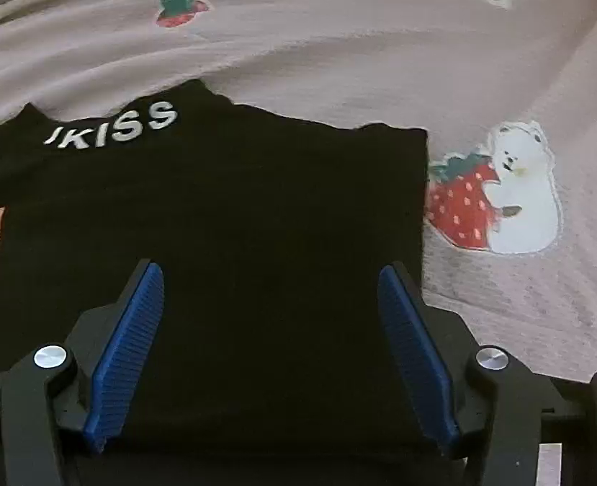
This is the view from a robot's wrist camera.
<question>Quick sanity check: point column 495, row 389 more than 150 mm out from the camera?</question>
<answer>No.</answer>
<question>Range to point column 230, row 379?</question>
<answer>Approximately 171 mm.</answer>
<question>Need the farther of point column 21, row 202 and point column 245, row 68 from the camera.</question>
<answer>Point column 245, row 68.</answer>
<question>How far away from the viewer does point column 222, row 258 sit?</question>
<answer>Approximately 204 mm.</answer>
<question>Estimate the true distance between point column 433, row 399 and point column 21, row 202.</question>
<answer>Approximately 248 mm.</answer>
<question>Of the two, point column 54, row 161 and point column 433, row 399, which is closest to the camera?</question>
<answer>Point column 433, row 399.</answer>
